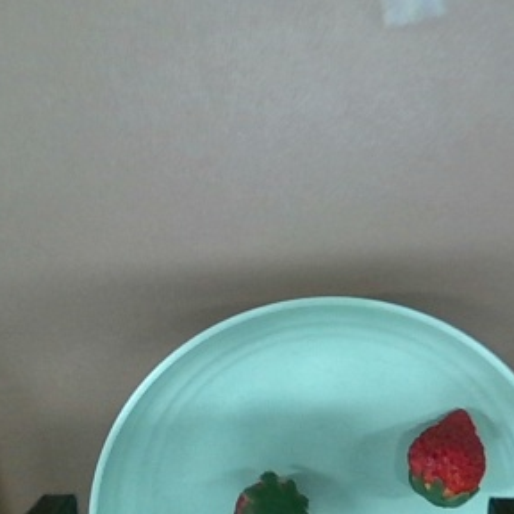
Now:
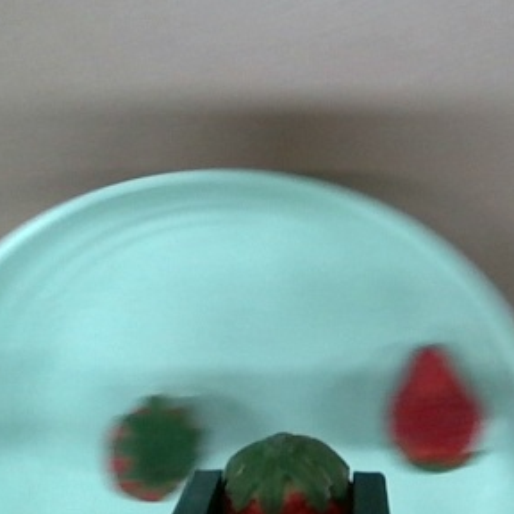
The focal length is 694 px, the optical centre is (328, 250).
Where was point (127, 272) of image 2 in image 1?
[242, 379]
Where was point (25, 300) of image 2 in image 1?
[169, 406]
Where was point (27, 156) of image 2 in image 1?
[167, 300]
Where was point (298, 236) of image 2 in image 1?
[366, 342]
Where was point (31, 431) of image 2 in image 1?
[170, 511]
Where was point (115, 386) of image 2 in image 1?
[233, 470]
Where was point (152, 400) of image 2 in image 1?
[265, 477]
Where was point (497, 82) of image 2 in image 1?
[496, 221]
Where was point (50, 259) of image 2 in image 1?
[189, 373]
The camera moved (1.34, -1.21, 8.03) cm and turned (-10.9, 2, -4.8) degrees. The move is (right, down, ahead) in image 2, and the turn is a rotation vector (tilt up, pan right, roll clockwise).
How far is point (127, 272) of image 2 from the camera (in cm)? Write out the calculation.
Same point in image 1: (242, 379)
Lens distortion: small
Without the rotation = (242, 379) rotated by (10.9, -2, 4.8) degrees = (214, 237)
Disparity in x = 214 − 127 = 87 px
Pixels from centre = 214 − 328 = -114 px
Depth = (focal length × move right − pixels from centre × move ahead) ÷ disparity = (694 × 1.34 − (-114) × 8.03) ÷ 87 = (929.96 − (-915.42)) ÷ 87 = 1845.38 ÷ 87 = 21.2 cm
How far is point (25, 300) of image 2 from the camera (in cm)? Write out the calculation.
Same point in image 1: (169, 406)
Lens distortion: small
Without the rotation = (169, 406) rotated by (10.9, -2, 4.8) degrees = (140, 258)
Disparity in x = 140 − 25 = 115 px
Pixels from centre = 140 − 328 = -188 px
Depth = (focal length × move right − pixels from centre × move ahead) ÷ disparity = (694 × 1.34 − (-188) × 8.03) ÷ 115 = (929.96 − (-1509.64)) ÷ 115 = 2439.6 ÷ 115 = 21.2 cm
